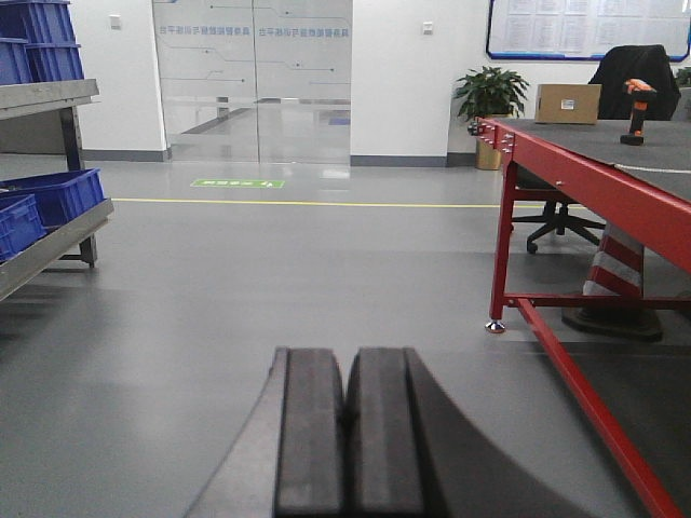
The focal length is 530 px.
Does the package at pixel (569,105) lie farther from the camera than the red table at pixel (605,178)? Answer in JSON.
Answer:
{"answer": true}
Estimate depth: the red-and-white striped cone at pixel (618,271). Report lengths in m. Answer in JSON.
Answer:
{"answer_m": 2.06}
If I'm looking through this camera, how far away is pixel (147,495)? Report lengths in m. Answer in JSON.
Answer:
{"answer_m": 1.28}
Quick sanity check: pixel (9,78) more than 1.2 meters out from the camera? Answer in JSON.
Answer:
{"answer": true}
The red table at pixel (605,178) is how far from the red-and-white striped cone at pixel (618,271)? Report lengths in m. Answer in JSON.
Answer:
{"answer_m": 1.04}
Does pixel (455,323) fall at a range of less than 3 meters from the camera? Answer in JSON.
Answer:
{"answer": true}
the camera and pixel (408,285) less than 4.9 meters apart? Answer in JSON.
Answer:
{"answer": true}
